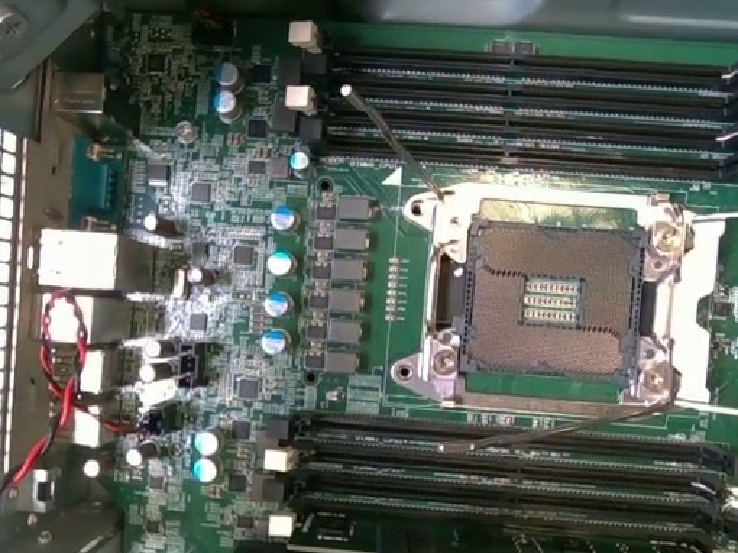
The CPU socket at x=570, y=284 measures 87mm across.
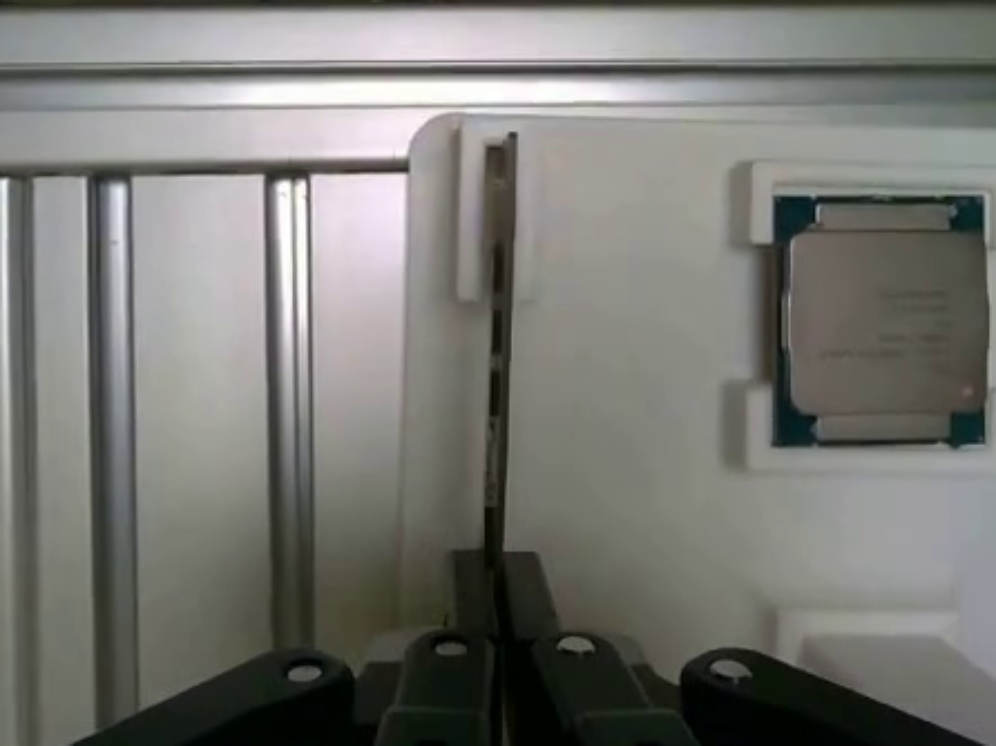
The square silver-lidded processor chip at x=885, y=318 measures 42mm across.
